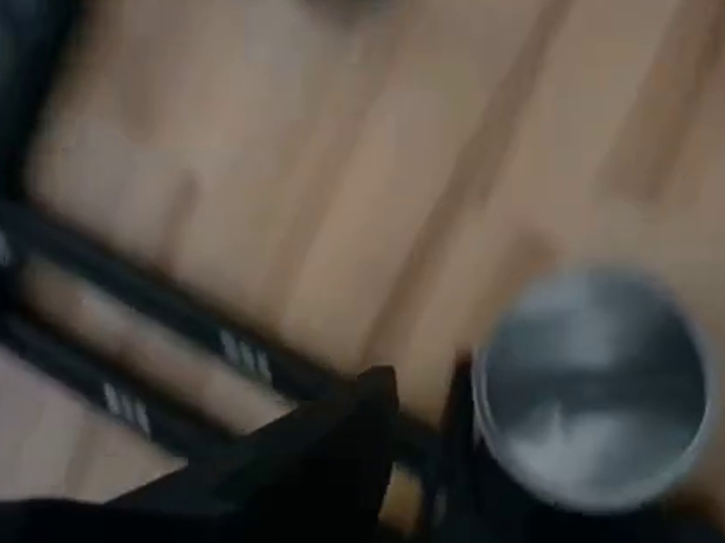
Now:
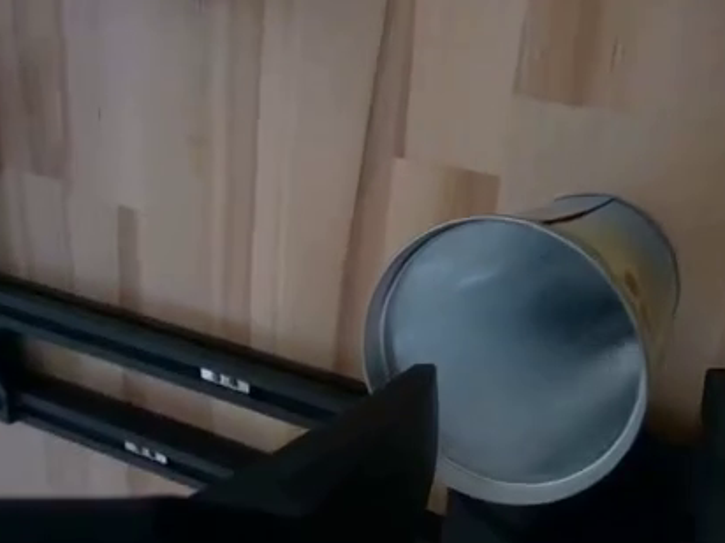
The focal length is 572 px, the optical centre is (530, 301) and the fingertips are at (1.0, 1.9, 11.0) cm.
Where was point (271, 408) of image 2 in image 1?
[270, 391]
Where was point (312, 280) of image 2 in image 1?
[362, 287]
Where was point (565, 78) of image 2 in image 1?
[642, 179]
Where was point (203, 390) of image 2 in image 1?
[206, 360]
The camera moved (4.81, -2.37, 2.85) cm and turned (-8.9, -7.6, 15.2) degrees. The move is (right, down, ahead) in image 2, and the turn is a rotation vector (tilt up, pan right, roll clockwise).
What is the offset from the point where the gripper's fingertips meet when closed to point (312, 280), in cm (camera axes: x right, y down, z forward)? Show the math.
In image 1: (362, 287)
Lens distortion: small
Without the rotation = (362, 287) rotated by (8.9, 7.6, -15.2) degrees = (430, 234)
Parallax in x = 430 − 312 = 118 px
Pixels from centre = 430 − 530 = -100 px
Depth = (focal length × move right − pixels from centre × move ahead) / parallax = (572 × 4.81 − (-100) × 2.85) / 118 = (2751.32 − (-285)) / 118 = 3036.32 / 118 = 25.7 cm
Right of the camera = (x − centre x) × depth / focal length = (312 − 530) × 25.7 / 572 = -9.8 cm
Down from the camera = (y − centre y) × depth / focal length = (280 − 301) × 25.7 / 572 = -0.9 cm
From the fingertips = (right, down, depth) − fingertips = (-9.8, -0.9, 25.7) − (1.0, 1.9, 11.0) = (-10.8, -2.8, 14.7) cm
If I closed now, would that point be between the fingertips? no
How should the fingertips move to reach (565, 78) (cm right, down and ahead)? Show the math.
In image 1: (642, 179)
Lens distortion: small
Without the rotation = (642, 179) rotated by (8.9, 7.6, -15.2) degrees = (679, 39)
Parallax in x = 679 − 565 = 114 px
Pixels from centre = 679 − 530 = 149 px
Depth = (focal length × move right − pixels from centre × move ahead) / parallax = (572 × 4.81 − 149 × 2.85) / 114 = (2751.32 − 424.65) / 114 = 2326.67 / 114 = 20.4 cm
Right of the camera = (x − centre x) × depth / focal length = (565 − 530) × 20.4 / 572 = 1.2 cm
Down from the camera = (y − centre y) × depth / focal length = (78 − 301) × 20.4 / 572 = -8.0 cm
From the fingertips = (right, down, depth) − fingertips = (1.2, -8.0, 20.4) − (1.0, 1.9, 11.0) = (0.2, -9.9, 9.4) cm
If I closed now, would that point be between the fingertips? no
